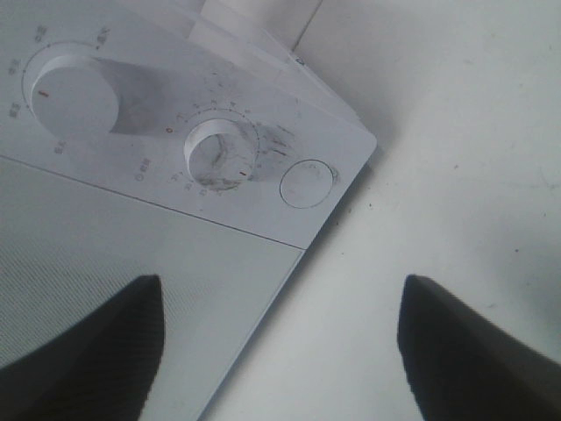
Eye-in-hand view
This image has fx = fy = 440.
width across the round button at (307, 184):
35 mm
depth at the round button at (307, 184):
278 mm
